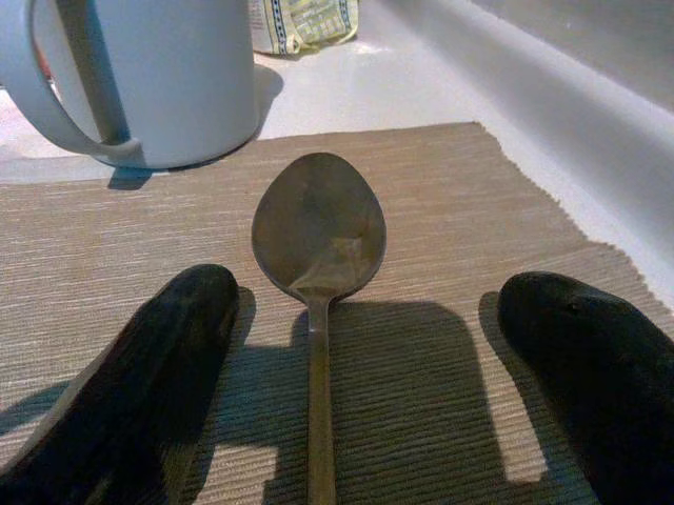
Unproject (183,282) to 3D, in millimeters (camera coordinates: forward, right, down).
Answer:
(87, -31, 7)

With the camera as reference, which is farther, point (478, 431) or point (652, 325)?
point (478, 431)

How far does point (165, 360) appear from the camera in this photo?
0.07 metres

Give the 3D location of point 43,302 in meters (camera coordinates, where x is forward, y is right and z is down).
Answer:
(0.118, -0.082, 0.015)

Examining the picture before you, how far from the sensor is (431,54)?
263 millimetres

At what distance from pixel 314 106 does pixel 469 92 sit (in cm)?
8.1

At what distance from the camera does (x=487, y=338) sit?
111mm

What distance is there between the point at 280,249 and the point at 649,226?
0.381ft

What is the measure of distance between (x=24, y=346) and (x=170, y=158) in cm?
8.2

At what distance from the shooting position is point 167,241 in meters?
0.14

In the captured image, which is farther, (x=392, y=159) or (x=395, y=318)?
(x=392, y=159)

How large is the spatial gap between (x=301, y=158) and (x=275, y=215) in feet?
0.13

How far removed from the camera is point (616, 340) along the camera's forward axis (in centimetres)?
6.7

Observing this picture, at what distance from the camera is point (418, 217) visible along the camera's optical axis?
147 millimetres

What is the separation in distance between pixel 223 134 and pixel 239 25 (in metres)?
0.04

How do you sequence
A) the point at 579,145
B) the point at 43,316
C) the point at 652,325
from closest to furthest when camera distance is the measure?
the point at 652,325 < the point at 43,316 < the point at 579,145

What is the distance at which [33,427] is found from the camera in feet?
0.30

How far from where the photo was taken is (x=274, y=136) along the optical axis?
0.627 ft

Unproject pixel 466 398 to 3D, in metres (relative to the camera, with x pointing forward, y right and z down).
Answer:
(0.099, 0.030, 0.035)

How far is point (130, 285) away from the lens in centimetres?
12.3

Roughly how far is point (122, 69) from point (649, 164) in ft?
0.57

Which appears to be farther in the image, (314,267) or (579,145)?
(579,145)

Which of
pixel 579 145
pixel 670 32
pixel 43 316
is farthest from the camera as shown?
pixel 579 145
